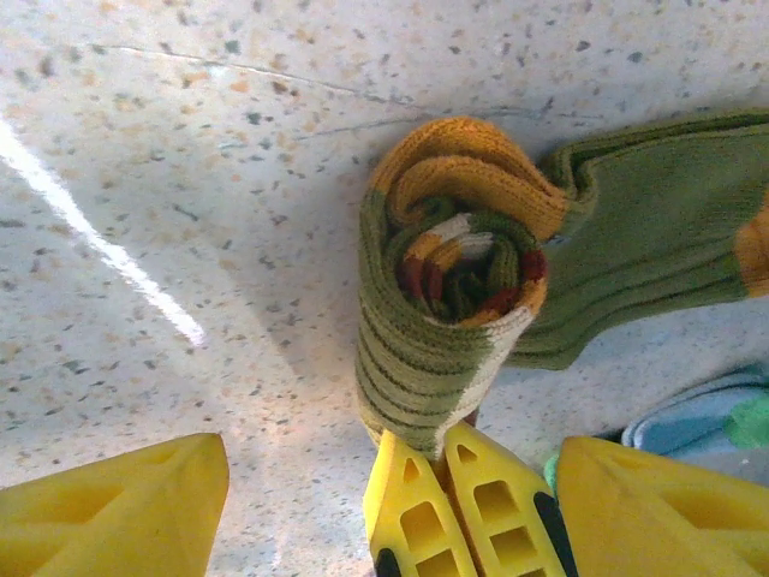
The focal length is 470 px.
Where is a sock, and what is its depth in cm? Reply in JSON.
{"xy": [458, 209], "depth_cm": 12.0}
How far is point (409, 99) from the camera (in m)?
0.108
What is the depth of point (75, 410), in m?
0.129
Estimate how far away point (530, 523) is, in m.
0.126
